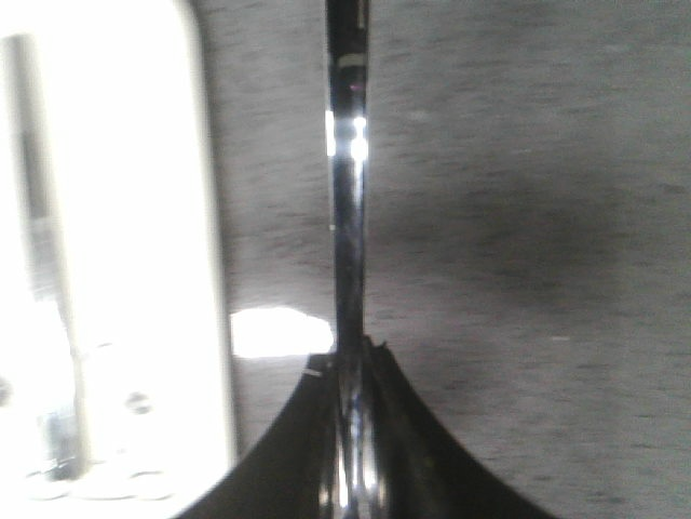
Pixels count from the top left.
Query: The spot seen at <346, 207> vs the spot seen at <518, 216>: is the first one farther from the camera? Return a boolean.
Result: false
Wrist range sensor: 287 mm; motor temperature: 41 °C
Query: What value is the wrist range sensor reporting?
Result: The wrist range sensor is reporting 287 mm.
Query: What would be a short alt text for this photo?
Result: Shiny slender object above a grey surface
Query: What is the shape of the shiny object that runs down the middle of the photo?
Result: Long, thin and straight
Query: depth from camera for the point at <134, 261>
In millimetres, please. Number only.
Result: 226
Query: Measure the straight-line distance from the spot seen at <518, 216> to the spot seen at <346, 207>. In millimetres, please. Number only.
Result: 133
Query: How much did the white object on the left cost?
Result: Can't tell from the photo
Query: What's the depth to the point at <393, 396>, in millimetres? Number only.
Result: 91
